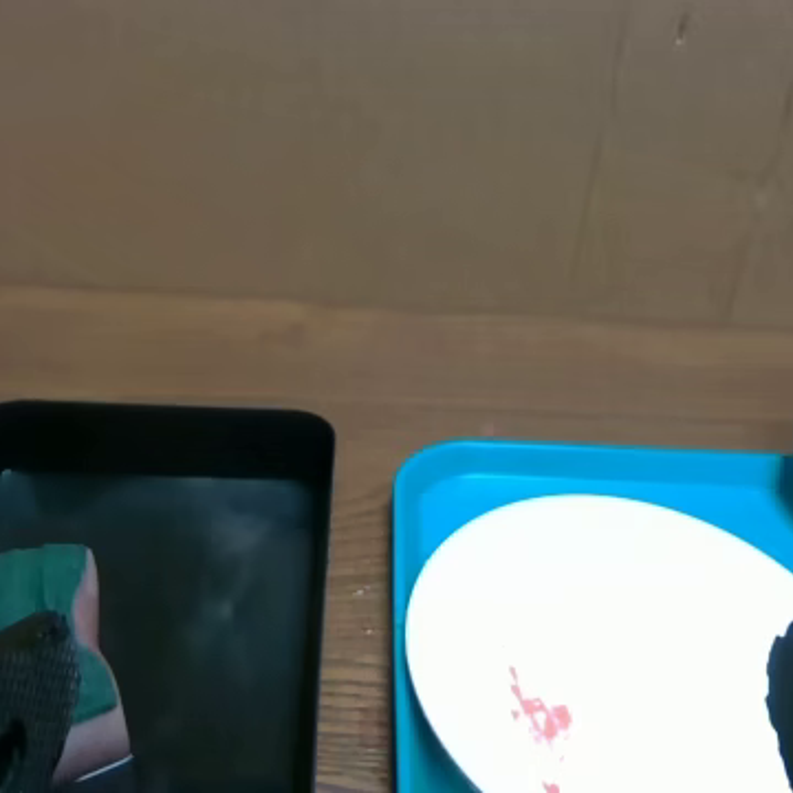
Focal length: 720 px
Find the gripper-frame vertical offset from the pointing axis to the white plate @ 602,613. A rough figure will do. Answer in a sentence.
Shift 155 millimeters down.

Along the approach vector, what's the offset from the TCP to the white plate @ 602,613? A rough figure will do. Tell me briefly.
174 millimeters more.

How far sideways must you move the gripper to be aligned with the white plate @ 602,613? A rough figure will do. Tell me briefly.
Looks like 79 millimeters to the right.

